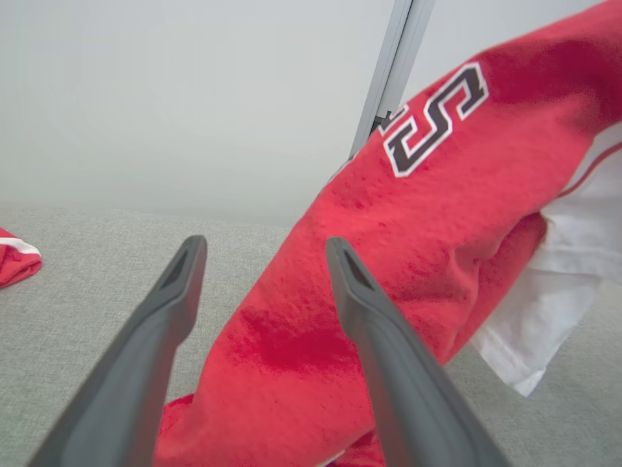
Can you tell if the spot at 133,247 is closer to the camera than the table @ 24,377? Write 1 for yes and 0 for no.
0
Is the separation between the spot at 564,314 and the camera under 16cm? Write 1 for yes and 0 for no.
0
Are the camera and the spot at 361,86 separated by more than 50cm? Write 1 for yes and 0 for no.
1
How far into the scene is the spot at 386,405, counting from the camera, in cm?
6.6cm.
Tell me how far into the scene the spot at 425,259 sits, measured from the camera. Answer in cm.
15.5cm.
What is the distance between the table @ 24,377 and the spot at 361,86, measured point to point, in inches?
25.5in.
